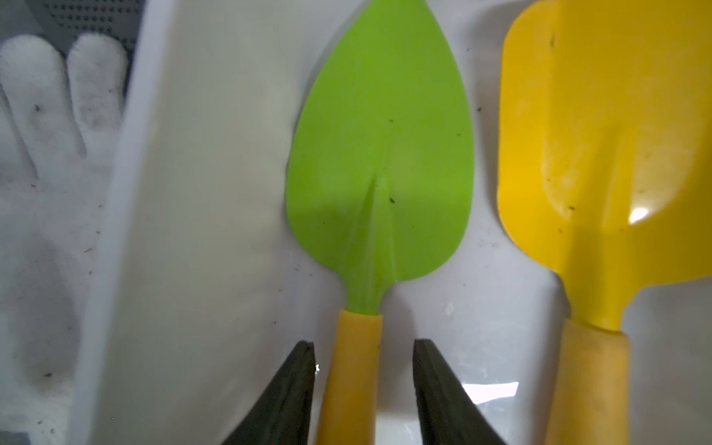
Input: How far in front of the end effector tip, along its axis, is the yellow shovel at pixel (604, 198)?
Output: around 0.6 in
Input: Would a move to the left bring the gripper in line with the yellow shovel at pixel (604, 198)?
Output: no
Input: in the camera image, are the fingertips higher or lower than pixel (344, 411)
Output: higher
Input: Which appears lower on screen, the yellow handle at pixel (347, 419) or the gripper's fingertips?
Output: the yellow handle at pixel (347, 419)
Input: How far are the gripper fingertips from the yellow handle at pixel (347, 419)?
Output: around 0.7 in
